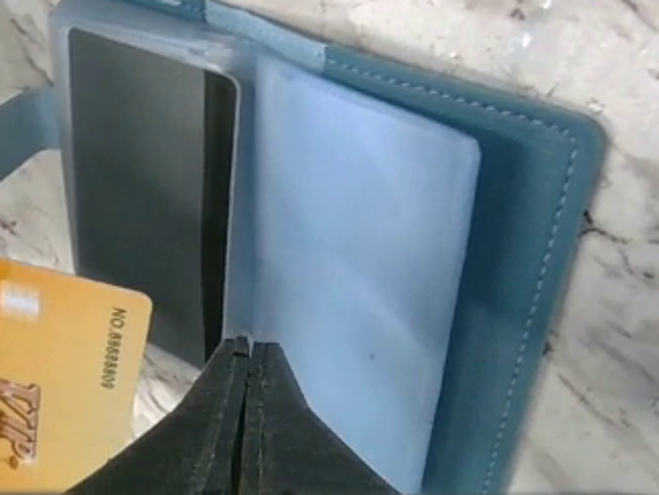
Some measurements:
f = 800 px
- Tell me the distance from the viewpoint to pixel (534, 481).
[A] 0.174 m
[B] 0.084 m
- A
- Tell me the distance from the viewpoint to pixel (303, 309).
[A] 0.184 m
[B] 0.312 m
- A
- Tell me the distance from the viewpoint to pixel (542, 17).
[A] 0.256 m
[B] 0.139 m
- B
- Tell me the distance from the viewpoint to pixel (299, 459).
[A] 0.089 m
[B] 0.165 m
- A
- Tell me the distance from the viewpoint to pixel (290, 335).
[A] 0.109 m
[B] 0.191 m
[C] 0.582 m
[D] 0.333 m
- B
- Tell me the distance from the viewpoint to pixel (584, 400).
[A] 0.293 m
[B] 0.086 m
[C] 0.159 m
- C
